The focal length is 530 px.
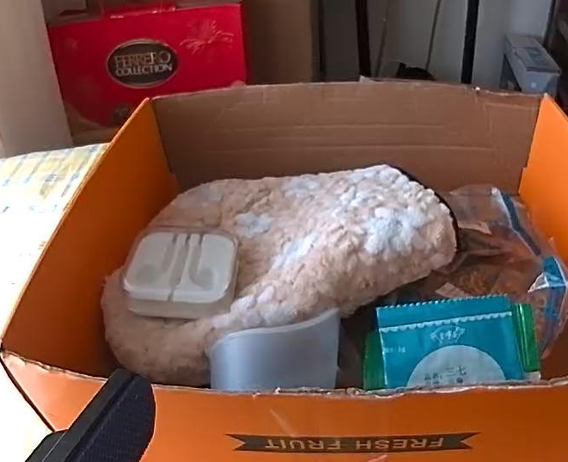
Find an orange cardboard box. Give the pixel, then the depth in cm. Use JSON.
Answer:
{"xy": [355, 446], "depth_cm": 20.3}

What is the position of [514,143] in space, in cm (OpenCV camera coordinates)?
(17.4, -6.7, 37.1)

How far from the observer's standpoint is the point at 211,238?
1.009 ft

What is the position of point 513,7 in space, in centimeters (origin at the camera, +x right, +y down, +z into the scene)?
(50.8, -51.6, 104.9)

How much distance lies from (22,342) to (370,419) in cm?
15.4

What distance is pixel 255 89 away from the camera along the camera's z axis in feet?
1.241

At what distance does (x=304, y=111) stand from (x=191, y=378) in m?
0.215

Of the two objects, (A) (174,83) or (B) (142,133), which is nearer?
(B) (142,133)

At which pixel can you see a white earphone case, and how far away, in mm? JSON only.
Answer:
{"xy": [180, 273], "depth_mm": 286}

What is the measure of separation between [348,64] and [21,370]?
3.343 feet

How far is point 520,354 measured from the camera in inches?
8.78

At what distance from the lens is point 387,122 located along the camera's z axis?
15.07 inches

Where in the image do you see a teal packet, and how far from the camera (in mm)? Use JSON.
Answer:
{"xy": [449, 348], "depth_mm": 225}

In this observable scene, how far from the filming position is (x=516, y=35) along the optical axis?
1.056 metres

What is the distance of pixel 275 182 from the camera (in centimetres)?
36.9

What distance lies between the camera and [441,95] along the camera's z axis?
365mm

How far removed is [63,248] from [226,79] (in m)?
0.564

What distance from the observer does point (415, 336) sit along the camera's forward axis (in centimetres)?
22.9

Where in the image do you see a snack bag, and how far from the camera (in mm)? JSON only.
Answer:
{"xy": [501, 243], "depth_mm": 327}

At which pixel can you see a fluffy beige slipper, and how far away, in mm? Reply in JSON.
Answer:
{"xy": [320, 243], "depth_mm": 274}

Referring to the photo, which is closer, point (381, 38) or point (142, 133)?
point (142, 133)

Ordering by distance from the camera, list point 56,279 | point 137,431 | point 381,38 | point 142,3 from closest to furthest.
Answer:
point 137,431
point 56,279
point 142,3
point 381,38

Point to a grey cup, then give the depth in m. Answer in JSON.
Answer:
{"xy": [275, 356], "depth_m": 0.228}
